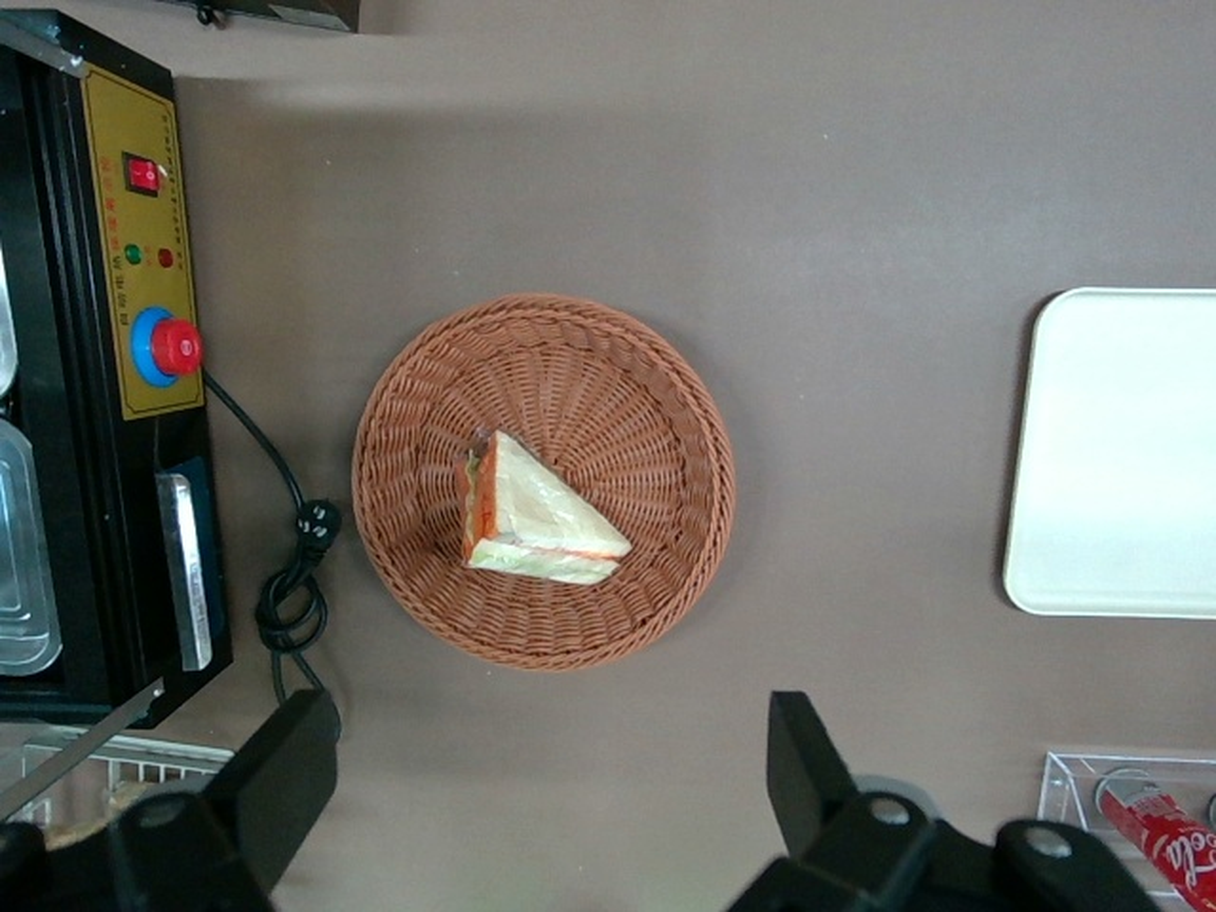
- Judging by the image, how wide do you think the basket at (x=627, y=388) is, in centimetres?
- Maybe 29.0 cm.
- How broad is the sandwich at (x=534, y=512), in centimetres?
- That'd be about 12.4 cm.
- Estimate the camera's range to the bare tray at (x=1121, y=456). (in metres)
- 0.585 m or so.
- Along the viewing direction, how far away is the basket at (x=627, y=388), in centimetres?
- 57.7 cm.
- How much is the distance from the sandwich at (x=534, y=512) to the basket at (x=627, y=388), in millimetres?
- The distance is about 127 mm.
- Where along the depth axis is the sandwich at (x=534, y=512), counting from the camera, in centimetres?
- Depth: 52.2 cm.
